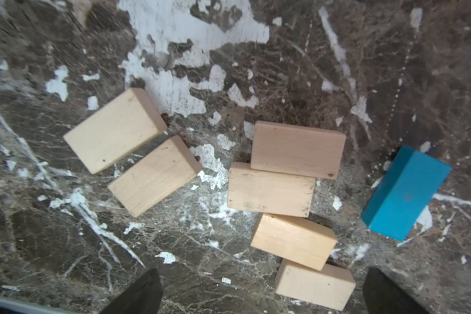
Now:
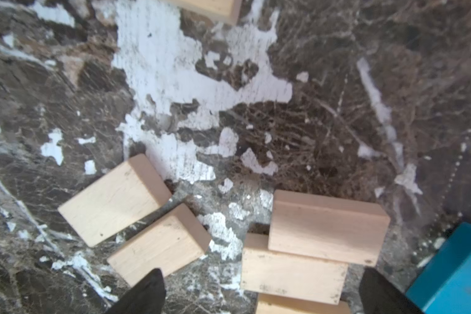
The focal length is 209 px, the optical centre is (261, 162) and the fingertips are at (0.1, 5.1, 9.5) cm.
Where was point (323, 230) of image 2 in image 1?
[294, 148]
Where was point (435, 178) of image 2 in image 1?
[381, 108]
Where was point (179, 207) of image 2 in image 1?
[173, 137]
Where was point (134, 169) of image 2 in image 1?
[136, 96]
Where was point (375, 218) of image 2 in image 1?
[335, 136]
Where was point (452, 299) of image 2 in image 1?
[394, 206]
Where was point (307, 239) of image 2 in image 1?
[282, 157]
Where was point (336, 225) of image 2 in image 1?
[305, 143]
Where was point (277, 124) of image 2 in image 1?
[257, 62]
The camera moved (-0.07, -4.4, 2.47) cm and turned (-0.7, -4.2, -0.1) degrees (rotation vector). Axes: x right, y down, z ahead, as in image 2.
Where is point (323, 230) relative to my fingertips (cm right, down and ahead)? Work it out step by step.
Same point in image 1: (294, 148)
Lens distortion: small
With the camera's turn undone = (294, 148) rotated by (0.7, 4.2, 0.1) degrees = (310, 145)
Disparity in y = 145 - 230 = -85 px
Pixels from centre = 145 - 162 = -17 px
Depth = (focal length * move down - pixels from centre * move ahead) / disparity = (209 * (-4.4) - (-17) * 2.47) / (-85) = (-919.6 - (-41.99)) / (-85) = -877.61 / (-85) = 10.3 cm
Right of the camera ~ 3.0 cm
Down from the camera ~ 3.1 cm
Offset = (right, down, depth) - fingertips = (3.0, 3.1, 10.3) - (0.1, 5.1, 9.5) = (2.9, -2.0, 0.8) cm
Would the fingertips close on that exact spot? no
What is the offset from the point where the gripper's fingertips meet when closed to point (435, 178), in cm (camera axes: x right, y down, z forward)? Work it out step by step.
Same point in image 1: (381, 108)
Lens distortion: small
With the camera's turn undone = (381, 108) rotated by (0.7, 4.2, 0.1) degrees = (403, 103)
Disparity in y = 103 - 178 = -75 px
Pixels from centre = 103 - 162 = -59 px
Depth = (focal length * move down - pixels from centre * move ahead) / disparity = (209 * (-4.4) - (-59) * 2.47) / (-75) = (-919.6 - (-145.73)) / (-75) = -773.87 / (-75) = 10.3 cm
Right of the camera = (x - centre x) * depth / focal length = (435 - 261) * 10.3 / 209 = 8.6 cm
Down from the camera = (y - centre y) * depth / focal length = (178 - 162) * 10.3 / 209 = 0.8 cm
Offset = (right, down, depth) - fingertips = (8.6, 0.8, 10.3) - (0.1, 5.1, 9.5) = (8.5, -4.3, 0.8) cm
Would the fingertips close on that exact spot? no
